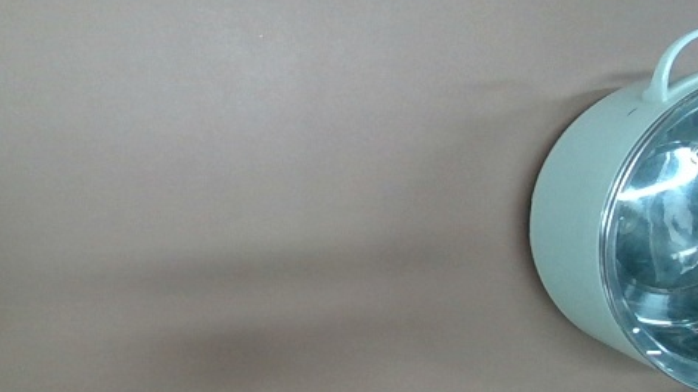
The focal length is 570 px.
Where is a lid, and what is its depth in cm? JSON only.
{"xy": [673, 215], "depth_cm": 49.5}
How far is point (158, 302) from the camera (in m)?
0.537
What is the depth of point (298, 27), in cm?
50.3
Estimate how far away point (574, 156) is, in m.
0.456
